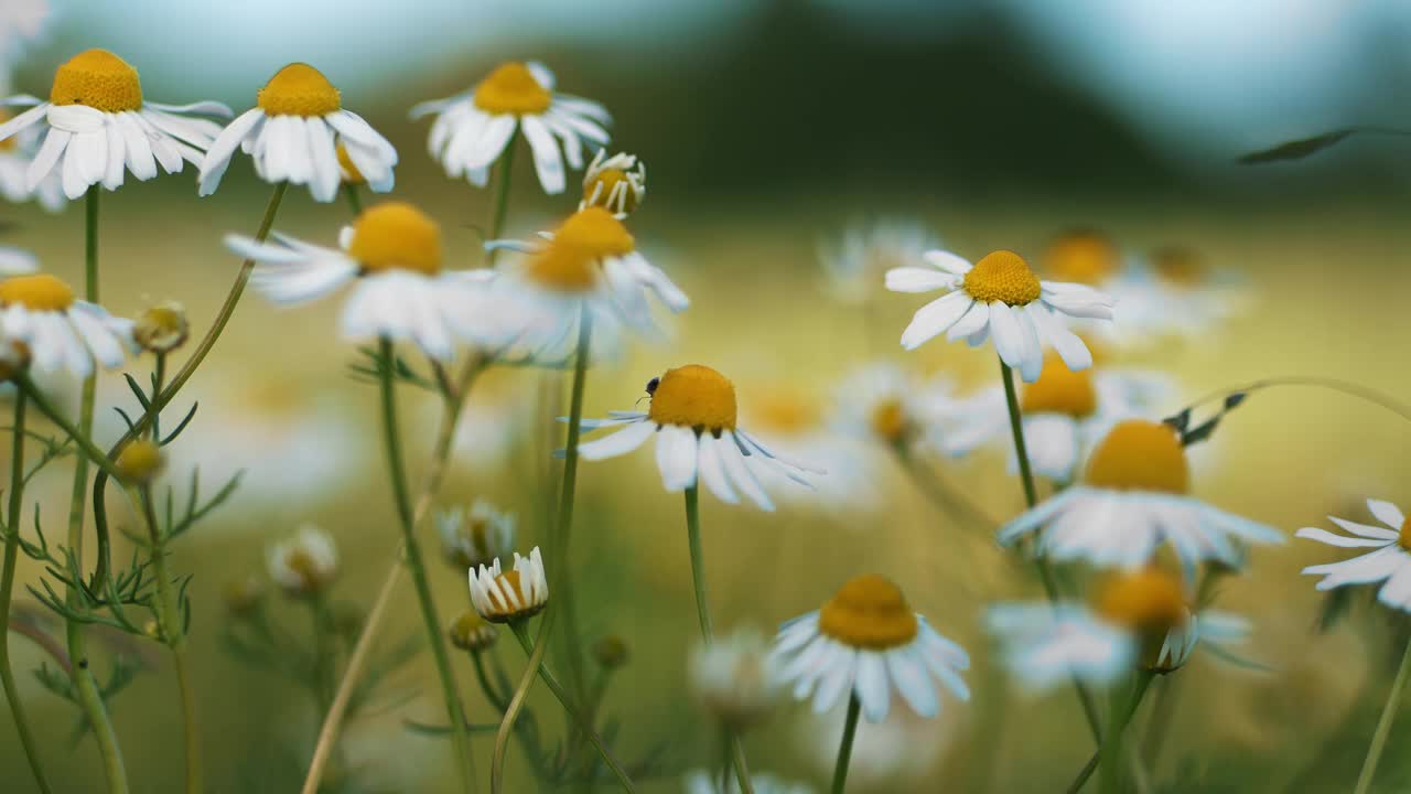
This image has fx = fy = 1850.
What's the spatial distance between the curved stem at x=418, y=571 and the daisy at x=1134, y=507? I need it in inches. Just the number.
2.6
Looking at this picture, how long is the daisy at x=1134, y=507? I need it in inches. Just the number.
0.9
